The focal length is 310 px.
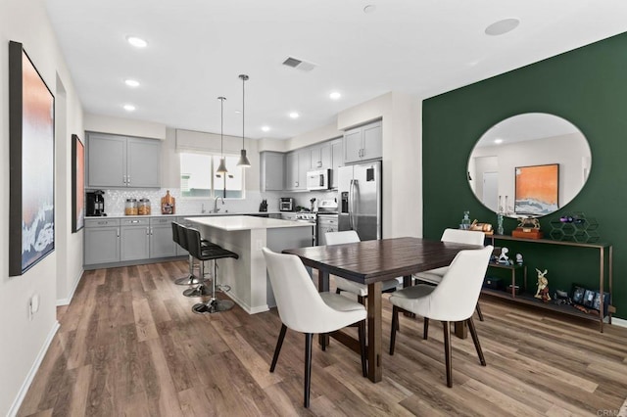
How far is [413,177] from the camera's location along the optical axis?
4.62 metres

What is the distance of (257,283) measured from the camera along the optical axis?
327cm

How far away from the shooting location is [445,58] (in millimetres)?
3316

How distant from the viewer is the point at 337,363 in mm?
2234

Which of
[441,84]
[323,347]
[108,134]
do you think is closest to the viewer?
[323,347]

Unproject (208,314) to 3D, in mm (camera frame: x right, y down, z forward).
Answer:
(-1080, 1090, 3188)

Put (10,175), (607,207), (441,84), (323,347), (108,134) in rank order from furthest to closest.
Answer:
(108,134), (441,84), (607,207), (323,347), (10,175)

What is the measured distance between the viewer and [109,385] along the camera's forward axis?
1.98m

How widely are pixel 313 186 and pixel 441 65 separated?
338cm

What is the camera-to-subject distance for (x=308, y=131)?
6.60 meters

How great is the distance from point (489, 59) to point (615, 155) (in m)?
1.52

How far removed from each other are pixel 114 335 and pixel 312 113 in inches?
163

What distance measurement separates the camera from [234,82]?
397 centimetres

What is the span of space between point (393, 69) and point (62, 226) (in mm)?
4102

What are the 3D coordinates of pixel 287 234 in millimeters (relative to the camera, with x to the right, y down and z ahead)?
(-294, 294, 3523)

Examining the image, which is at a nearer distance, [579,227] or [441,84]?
[579,227]

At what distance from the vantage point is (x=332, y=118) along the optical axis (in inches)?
222

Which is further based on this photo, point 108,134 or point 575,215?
point 108,134

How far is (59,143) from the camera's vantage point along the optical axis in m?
3.36

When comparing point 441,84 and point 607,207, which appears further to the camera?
point 441,84

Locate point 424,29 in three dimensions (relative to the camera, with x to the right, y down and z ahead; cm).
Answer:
(99, -159, 277)

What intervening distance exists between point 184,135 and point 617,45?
21.5 feet

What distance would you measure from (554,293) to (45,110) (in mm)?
4926
